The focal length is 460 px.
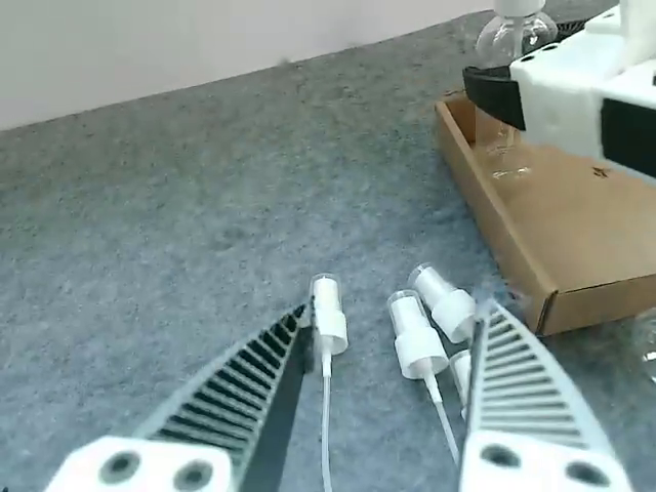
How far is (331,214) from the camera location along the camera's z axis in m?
0.320

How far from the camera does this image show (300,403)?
23.8cm

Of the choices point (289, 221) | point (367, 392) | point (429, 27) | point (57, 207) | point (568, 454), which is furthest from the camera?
point (429, 27)

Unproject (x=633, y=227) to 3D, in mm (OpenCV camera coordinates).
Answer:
(174, -9, 263)

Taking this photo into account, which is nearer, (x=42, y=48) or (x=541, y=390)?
(x=541, y=390)

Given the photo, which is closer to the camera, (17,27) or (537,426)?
(537,426)

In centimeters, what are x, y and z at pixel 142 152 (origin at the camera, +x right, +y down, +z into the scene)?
(-16.2, -8.1, 41.3)

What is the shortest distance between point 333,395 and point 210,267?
4.94 inches

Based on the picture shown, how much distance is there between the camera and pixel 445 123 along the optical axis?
0.301m

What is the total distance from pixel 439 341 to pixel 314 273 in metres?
0.093

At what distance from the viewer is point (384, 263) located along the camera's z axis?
0.283 m

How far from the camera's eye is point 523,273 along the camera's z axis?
226 mm

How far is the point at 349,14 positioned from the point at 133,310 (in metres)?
0.319

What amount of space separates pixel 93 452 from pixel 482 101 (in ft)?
0.754

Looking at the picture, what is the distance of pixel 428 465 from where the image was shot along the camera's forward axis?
8.21 inches

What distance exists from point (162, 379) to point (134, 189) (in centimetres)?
18.1

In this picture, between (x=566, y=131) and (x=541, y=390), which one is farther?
(x=566, y=131)

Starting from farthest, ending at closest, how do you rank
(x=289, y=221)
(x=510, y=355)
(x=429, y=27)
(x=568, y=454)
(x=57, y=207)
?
1. (x=429, y=27)
2. (x=57, y=207)
3. (x=289, y=221)
4. (x=510, y=355)
5. (x=568, y=454)

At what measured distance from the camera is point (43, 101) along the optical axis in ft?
1.508

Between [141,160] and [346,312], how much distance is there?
24.8 centimetres

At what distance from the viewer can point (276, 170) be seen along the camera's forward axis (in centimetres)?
36.2

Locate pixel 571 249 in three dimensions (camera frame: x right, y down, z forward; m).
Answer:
(0.138, 0.003, 0.262)

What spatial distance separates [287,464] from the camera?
0.220 metres
